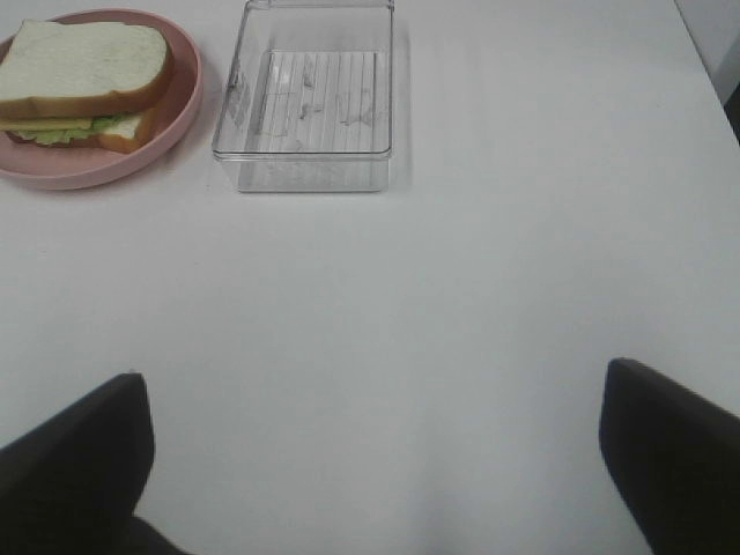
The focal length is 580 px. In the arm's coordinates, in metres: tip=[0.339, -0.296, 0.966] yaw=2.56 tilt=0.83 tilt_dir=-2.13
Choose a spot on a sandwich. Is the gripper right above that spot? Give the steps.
Sandwich: pixel (83, 83)
Where the gripper would land: (372, 498)
Offset right in the image ≈ -0.225 m
Offset up in the image ≈ 0.306 m
Image right, in the arm's axes = (cos(yaw), sin(yaw)) = (cos(2.56), sin(2.56)) = (-0.836, 0.549)
Image up, in the arm's axes = (-sin(yaw), cos(yaw)) = (-0.549, -0.836)
Move = offset right × image right + offset up × image up = -0.225 × (-0.836, 0.549) + 0.306 × (-0.549, -0.836) = (0.020, -0.379) m
Goal = tip + move = (0.339, -0.296) + (0.020, -0.379) = (0.359, -0.675) m
Length of the move = √(0.020² + (-0.379)²) = 0.380 m
Lined up (within 0.02 m)? 0.380 ≥ 0.02, so no
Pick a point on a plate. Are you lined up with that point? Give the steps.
Plate: pixel (37, 167)
Where the gripper would land: (372, 498)
Offset right in the image ≈ -0.264 m
Offset up in the image ≈ 0.249 m
Image right, in the arm's axes = (cos(yaw), sin(yaw)) = (cos(2.56), sin(2.56)) = (-0.836, 0.549)
Image up, in the arm's axes = (-sin(yaw), cos(yaw)) = (-0.549, -0.836)
Move = offset right × image right + offset up × image up = -0.264 × (-0.836, 0.549) + 0.249 × (-0.549, -0.836) = (0.084, -0.353) m
Goal = tip + move = (0.339, -0.296) + (0.084, -0.353) = (0.423, -0.649) m
Length of the move = √(0.084² + (-0.353)²) = 0.363 m
Lined up (within 0.02 m)? 0.363 ≥ 0.02, so no
